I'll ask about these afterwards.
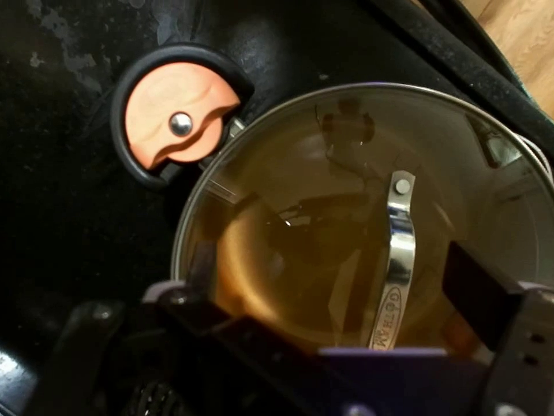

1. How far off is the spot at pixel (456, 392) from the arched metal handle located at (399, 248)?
approx. 107mm
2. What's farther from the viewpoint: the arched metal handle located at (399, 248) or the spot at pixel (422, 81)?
the spot at pixel (422, 81)
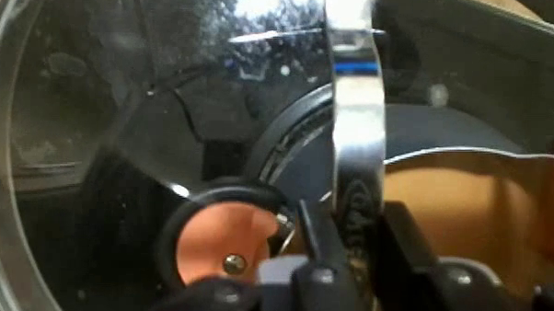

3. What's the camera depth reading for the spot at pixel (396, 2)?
approx. 473mm
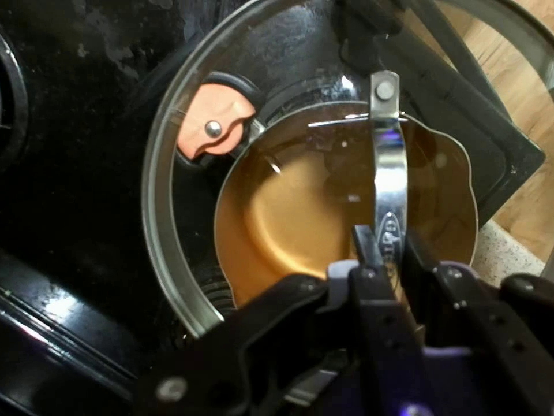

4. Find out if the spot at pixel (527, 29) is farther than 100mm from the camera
yes
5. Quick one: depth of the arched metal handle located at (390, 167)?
approx. 153mm
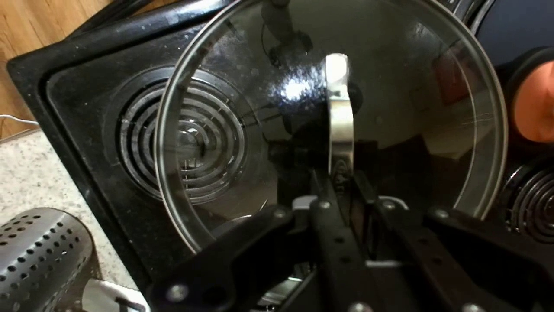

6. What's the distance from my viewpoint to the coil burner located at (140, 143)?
approx. 370mm
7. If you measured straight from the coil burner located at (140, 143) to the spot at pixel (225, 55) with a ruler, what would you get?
approx. 205mm
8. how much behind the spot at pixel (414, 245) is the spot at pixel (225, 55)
approx. 121mm
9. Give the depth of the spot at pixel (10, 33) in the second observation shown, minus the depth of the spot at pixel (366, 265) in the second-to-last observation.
63mm
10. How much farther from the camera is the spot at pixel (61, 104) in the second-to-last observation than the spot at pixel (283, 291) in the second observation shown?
355mm
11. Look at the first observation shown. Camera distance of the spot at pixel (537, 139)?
approx. 364mm
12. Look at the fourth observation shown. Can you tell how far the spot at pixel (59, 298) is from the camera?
approx. 391mm
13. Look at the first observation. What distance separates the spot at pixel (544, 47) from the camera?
approx. 1214mm
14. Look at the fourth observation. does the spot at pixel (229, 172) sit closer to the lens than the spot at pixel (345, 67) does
no
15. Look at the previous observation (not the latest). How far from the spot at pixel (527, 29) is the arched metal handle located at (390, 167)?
approx. 94mm
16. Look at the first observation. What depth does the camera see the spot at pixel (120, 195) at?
approx. 382mm
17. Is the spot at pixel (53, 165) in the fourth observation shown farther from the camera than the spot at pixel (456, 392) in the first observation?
yes
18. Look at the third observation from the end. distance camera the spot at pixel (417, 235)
approx. 150mm
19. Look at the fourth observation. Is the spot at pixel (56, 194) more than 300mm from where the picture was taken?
yes
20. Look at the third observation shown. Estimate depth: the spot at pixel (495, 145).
approx. 445mm
